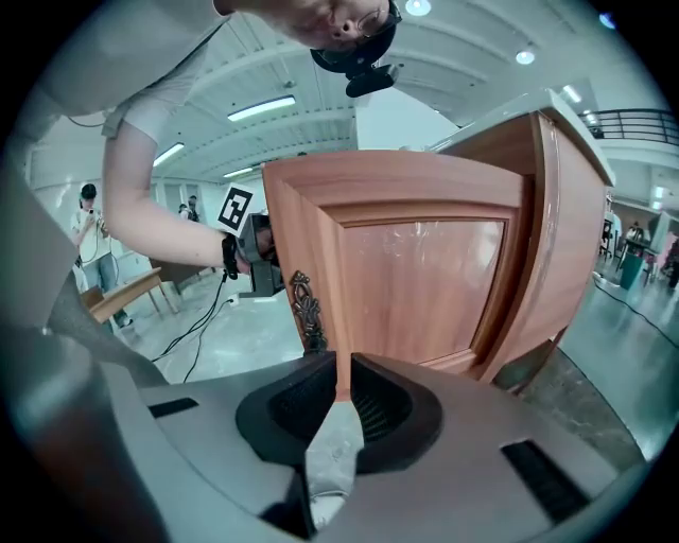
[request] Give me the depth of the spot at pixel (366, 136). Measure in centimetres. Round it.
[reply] Somewhere near 306 cm.
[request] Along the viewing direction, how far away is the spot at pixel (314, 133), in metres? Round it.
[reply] Its depth is about 3.44 m.
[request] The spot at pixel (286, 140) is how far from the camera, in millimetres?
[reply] Close to 3557 mm.
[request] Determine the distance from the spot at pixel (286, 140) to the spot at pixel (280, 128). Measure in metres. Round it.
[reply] approx 0.71 m
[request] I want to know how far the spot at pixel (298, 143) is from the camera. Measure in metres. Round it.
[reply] Looks like 3.87 m.
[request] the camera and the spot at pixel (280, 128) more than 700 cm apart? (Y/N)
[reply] N
